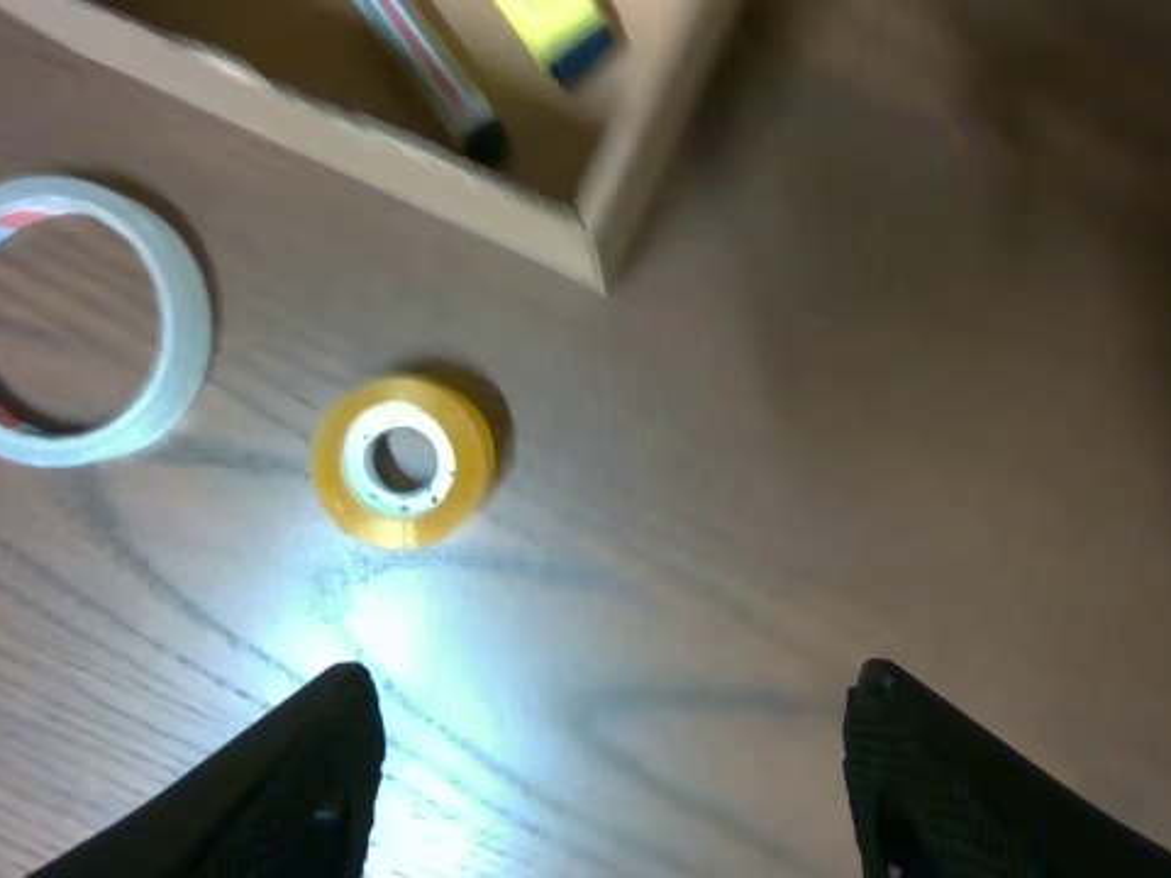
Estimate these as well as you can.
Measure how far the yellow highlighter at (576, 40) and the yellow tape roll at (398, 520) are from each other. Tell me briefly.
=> It comes to 160 mm.
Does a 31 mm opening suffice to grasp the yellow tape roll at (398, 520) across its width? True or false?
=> False.
